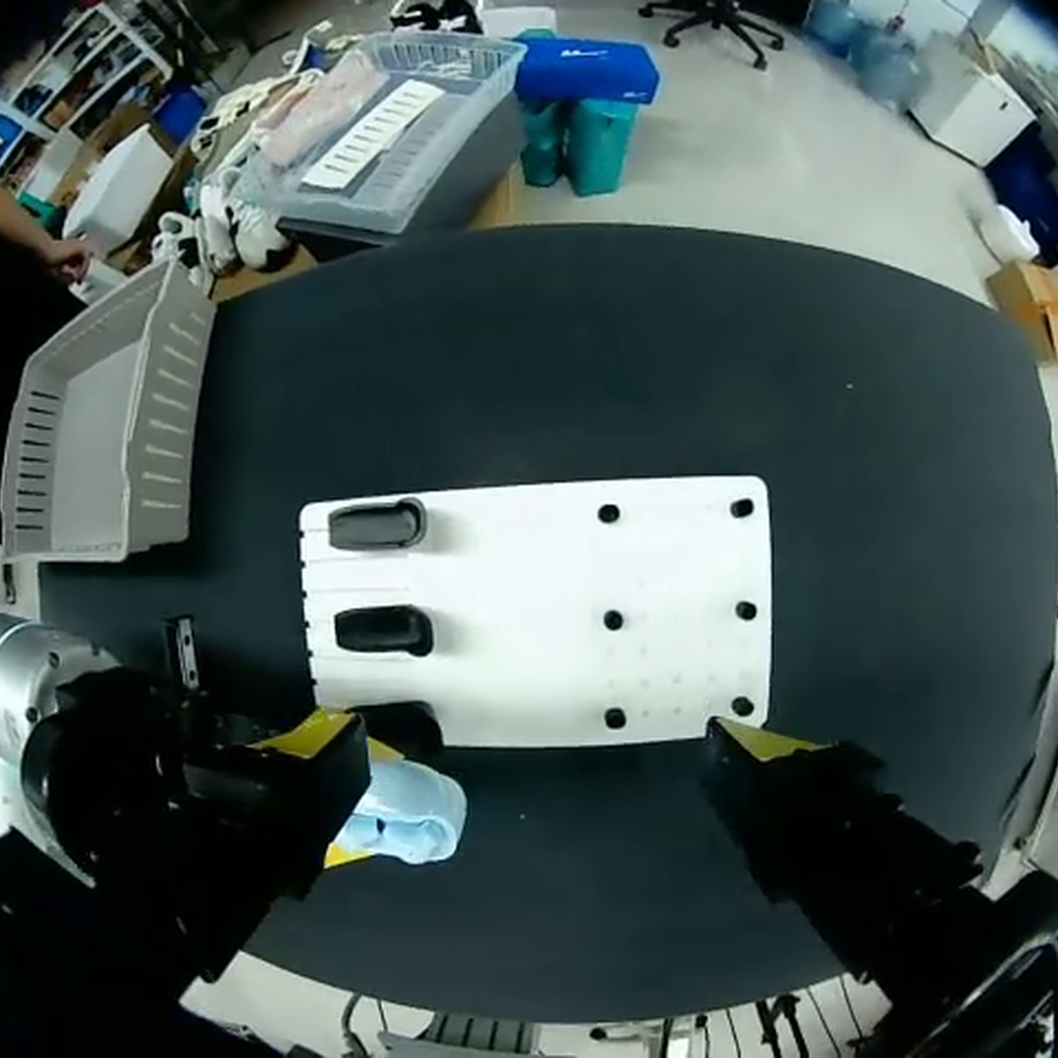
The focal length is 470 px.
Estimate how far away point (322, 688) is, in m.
0.284
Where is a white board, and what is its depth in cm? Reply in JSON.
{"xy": [519, 571], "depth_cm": 27.0}
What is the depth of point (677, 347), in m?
0.267
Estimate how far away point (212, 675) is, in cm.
30.2
